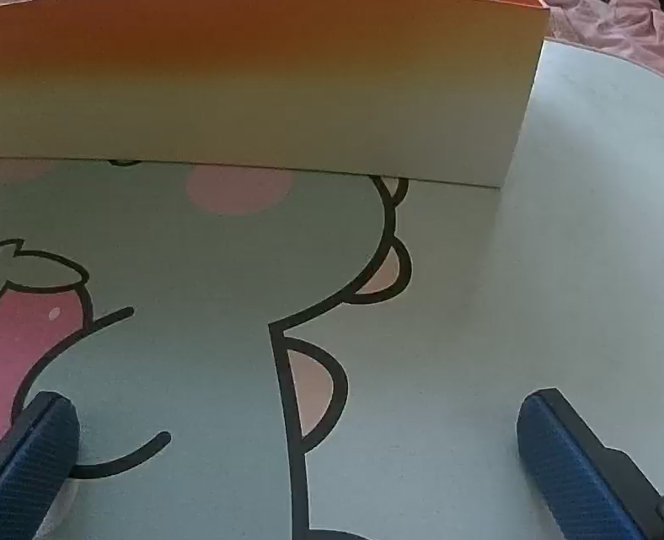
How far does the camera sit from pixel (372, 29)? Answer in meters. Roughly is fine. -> Approx. 0.13 meters
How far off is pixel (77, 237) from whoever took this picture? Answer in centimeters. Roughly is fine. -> Approx. 15 centimeters
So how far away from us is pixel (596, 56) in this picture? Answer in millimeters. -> Approx. 268 millimeters
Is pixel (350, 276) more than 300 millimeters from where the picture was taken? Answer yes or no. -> No
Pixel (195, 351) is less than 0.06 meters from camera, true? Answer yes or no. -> No
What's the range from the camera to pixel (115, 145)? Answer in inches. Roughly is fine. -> Approx. 7 inches
